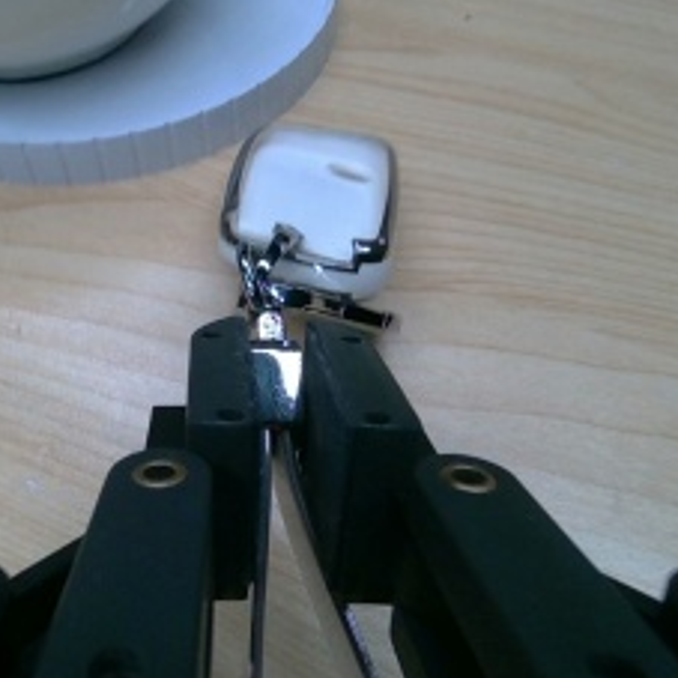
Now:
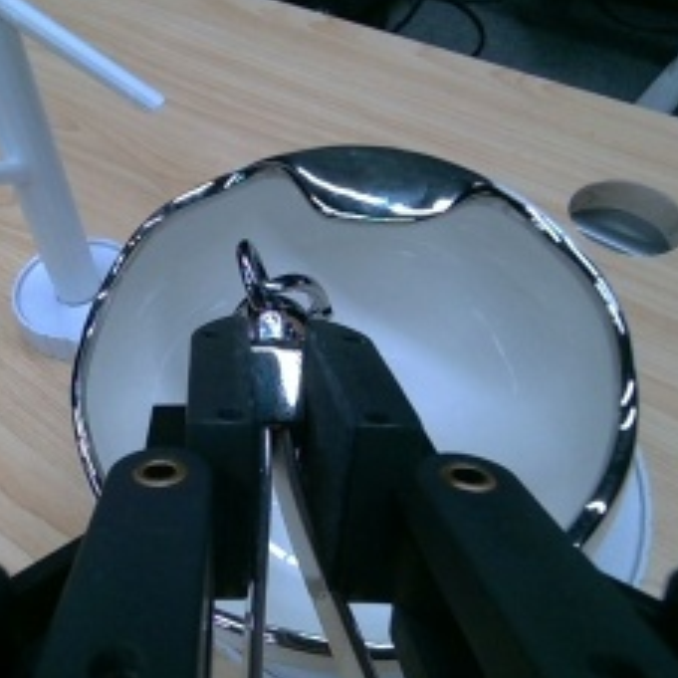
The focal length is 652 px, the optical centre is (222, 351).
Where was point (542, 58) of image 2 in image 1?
out of view
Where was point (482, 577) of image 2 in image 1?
on the gripper
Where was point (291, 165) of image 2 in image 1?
out of view
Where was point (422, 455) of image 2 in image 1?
on the gripper
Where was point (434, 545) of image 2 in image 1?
on the gripper
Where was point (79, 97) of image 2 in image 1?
out of view
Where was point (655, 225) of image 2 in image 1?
out of view
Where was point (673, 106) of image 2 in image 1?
out of view
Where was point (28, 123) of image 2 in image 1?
out of view
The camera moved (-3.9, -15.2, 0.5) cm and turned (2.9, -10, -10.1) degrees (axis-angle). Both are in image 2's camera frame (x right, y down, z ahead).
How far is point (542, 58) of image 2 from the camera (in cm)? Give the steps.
In image 1: out of view, so can't triangulate
Depth by eye ≈ 145.4 cm
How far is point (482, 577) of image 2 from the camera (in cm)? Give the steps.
In image 1: it moves with the camera, so can't triangulate
Depth by eye ≈ 5.7 cm
